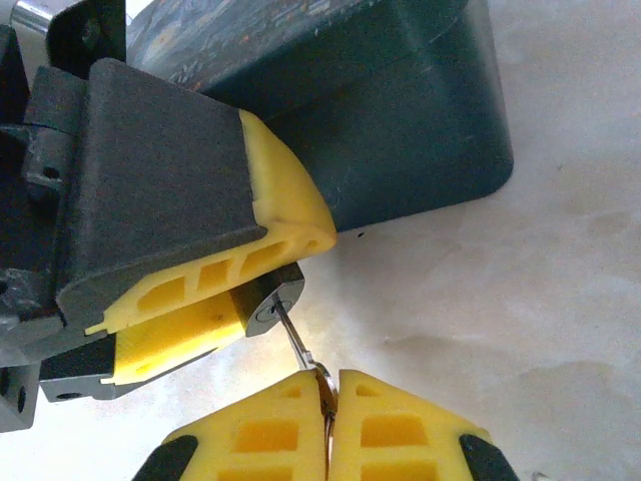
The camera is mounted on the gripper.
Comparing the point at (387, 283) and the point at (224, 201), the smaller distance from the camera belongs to the point at (224, 201).
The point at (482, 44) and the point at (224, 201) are 7.0 cm apart.
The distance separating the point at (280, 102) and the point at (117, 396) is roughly 9.3 cm.
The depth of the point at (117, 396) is 11.1 cm.
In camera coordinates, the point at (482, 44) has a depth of 9.2 cm.
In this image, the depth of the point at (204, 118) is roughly 9.2 cm.
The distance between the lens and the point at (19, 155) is 8.0 cm.
